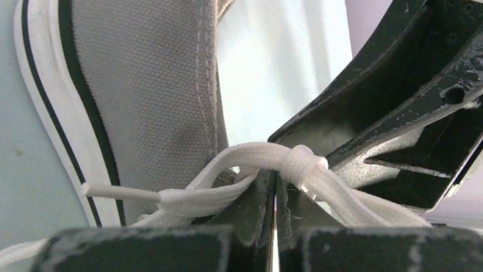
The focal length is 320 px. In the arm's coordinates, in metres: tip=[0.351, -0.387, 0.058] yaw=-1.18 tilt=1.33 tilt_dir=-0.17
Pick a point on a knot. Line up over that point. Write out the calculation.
Knot: at (300, 162)
Going straight down, the gripper lands at: (274, 167)
Gap right in the picture ~ -0.041 m, after correcting for the viewing angle (in raw pixels, the point is right of the landing spot)
Gap up in the picture ~ 0.003 m
Picture right, in the arm's axes = (cos(yaw), sin(yaw)) = (cos(-1.18), sin(-1.18)) = (0.381, -0.925)
Picture up, in the arm's axes = (-sin(yaw), cos(yaw)) = (0.925, 0.381)
Move = gap right * picture right + gap up * picture up = -0.041 * (0.381, -0.925) + 0.003 * (0.925, 0.381) = (-0.013, 0.039) m
Target = tip + move = (0.351, -0.387) + (-0.013, 0.039) = (0.338, -0.348) m
Length of the move = sqrt((-0.013)**2 + 0.039**2) = 0.041 m
Already lined up (within 0.02 m)? 0.041 >= 0.02, so no
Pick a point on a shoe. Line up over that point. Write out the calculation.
Shoe: at (120, 11)
Going straight down, the gripper lands at: (274, 167)
Gap right in the picture ~ -0.079 m
Gap up in the picture ~ 0.044 m
Picture right, in the arm's axes = (cos(yaw), sin(yaw)) = (cos(-1.18), sin(-1.18)) = (0.381, -0.925)
Picture up, in the arm's axes = (-sin(yaw), cos(yaw)) = (0.925, 0.381)
Move = gap right * picture right + gap up * picture up = -0.079 * (0.381, -0.925) + 0.044 * (0.925, 0.381) = (0.011, 0.090) m
Target = tip + move = (0.351, -0.387) + (0.011, 0.090) = (0.362, -0.297) m
Length of the move = sqrt(0.011**2 + 0.090**2) = 0.091 m
Already lined up (within 0.02 m)? 0.091 >= 0.02, so no
